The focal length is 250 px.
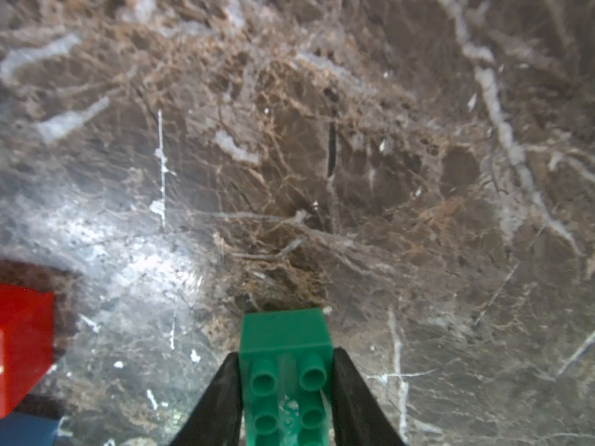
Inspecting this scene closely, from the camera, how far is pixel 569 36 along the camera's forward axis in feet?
0.289

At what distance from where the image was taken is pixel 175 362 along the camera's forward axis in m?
0.100

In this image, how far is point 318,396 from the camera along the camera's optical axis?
0.085 meters

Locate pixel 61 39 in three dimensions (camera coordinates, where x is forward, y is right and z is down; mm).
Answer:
(66, -66, -48)

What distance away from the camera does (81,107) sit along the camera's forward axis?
7.1 centimetres

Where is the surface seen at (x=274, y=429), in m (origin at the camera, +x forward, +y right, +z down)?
(0.084, -0.008, 0.065)

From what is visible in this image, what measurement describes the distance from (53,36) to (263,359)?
107 mm

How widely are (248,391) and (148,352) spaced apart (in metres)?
0.045

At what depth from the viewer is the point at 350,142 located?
0.284 feet

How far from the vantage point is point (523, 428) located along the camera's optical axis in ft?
0.477

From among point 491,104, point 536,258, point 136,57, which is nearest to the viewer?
point 136,57

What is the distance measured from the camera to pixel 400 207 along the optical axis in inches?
3.79

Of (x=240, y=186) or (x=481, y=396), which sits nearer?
(x=240, y=186)

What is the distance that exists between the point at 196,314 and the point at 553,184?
0.148 metres

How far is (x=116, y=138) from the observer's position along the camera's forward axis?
7.5 centimetres

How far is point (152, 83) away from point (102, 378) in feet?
0.349

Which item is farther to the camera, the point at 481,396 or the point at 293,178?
the point at 481,396

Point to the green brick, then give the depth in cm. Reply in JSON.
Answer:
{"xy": [286, 339], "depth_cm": 8.6}
